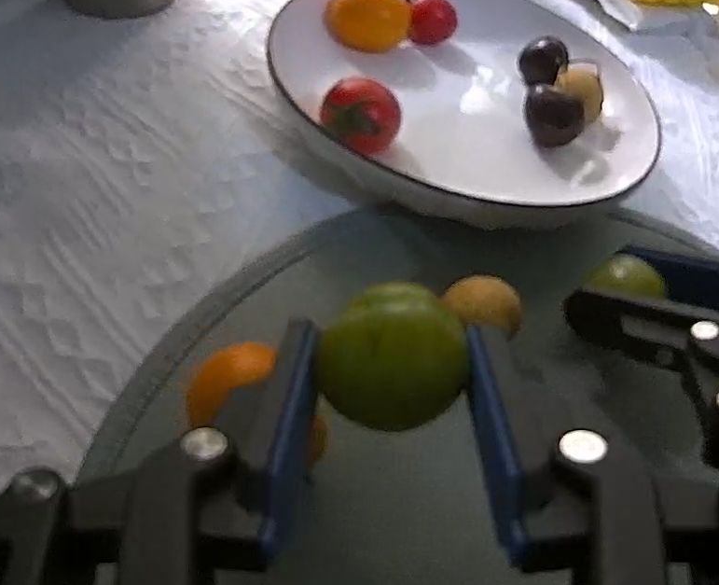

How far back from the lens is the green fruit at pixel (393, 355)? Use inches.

Depth: 4.3 inches.

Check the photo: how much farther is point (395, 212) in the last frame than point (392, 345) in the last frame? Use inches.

Roughly 3.9 inches farther from the camera.

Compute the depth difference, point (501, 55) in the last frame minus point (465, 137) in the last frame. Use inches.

Point (501, 55) in the last frame sits 1.7 inches further back.

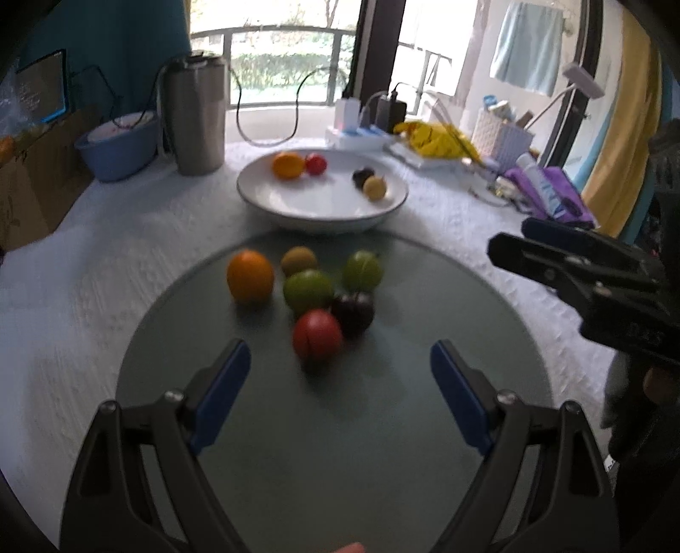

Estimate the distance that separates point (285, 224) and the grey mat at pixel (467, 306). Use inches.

approx 6.5 inches

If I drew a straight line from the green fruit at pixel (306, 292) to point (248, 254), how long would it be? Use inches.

Looks like 1.8 inches.

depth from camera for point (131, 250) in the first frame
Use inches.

I'd estimate 7.2 inches.

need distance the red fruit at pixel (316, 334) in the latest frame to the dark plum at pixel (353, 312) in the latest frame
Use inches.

My estimate is 1.2 inches.

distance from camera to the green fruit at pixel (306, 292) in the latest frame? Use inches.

The depth is 6.2 inches.

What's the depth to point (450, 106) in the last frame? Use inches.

66.7 inches, roughly.

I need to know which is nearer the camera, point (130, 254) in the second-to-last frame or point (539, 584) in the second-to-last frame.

Point (539, 584) in the second-to-last frame, I think.

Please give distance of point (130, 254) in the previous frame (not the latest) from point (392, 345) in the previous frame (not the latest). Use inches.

The distance is about 4.4 inches.

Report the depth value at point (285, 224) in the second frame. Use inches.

The depth is 8.1 inches.

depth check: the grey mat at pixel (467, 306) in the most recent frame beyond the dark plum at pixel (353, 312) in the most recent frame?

yep

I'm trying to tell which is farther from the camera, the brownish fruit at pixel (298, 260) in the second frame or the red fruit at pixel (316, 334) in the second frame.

Probably the brownish fruit.

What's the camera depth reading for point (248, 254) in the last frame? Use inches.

Roughly 6.4 inches.

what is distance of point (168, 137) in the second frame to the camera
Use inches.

Around 10.0 inches.

